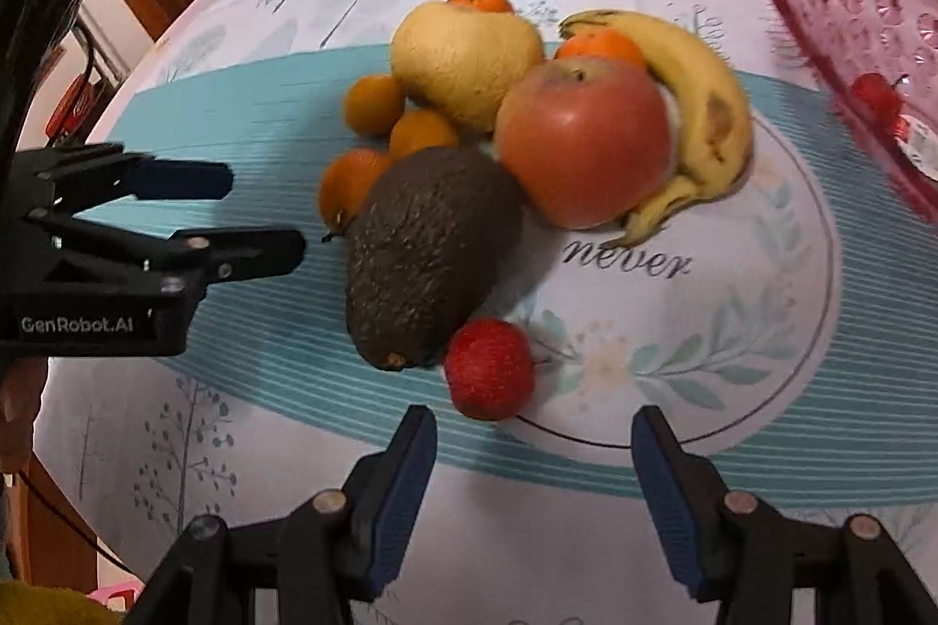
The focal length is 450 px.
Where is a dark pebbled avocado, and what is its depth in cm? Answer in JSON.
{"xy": [431, 235], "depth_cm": 13.1}
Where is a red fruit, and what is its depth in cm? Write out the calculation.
Location: (488, 357)
Edges: (477, 320), (500, 419)
Apparent span = √((500 − 477)² + (419 − 320)²) = 102 px
Actual span ≈ 3.3 cm
Distance = focal length × actual span / apparent span = 450 × 3.3 / 102 = 14.6 cm
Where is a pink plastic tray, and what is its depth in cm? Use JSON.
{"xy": [858, 17], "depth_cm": 19.7}
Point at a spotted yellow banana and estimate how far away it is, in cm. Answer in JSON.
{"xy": [712, 100], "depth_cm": 17.3}
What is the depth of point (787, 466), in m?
0.144
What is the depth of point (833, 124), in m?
0.202
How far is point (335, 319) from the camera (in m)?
0.180
